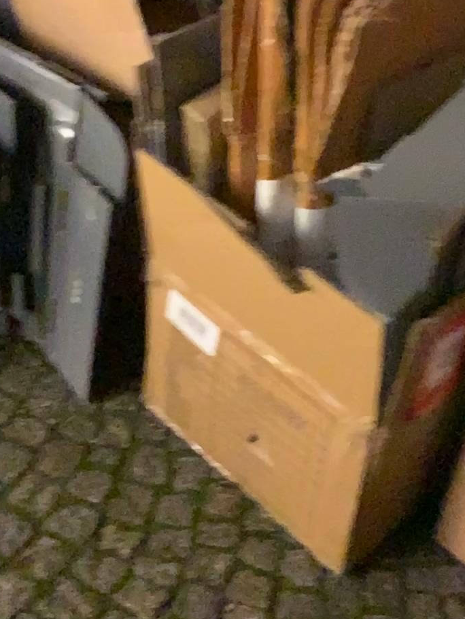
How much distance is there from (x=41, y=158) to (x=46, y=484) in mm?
471

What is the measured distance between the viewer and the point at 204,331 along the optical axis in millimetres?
1464

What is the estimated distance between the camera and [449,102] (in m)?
1.23

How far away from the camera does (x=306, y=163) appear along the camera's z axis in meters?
1.23

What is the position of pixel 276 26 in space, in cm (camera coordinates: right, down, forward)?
(5, -32, 119)

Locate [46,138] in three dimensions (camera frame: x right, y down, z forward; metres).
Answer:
(-0.27, -0.25, 1.54)

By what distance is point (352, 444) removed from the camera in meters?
1.38

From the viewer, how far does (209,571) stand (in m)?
1.52

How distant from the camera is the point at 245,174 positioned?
1.28 metres

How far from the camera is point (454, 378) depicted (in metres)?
1.32

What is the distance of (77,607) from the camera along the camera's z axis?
1464 millimetres

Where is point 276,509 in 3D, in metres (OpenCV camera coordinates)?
(0.06, 0.28, 1.56)

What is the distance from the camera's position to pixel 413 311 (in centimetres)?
118
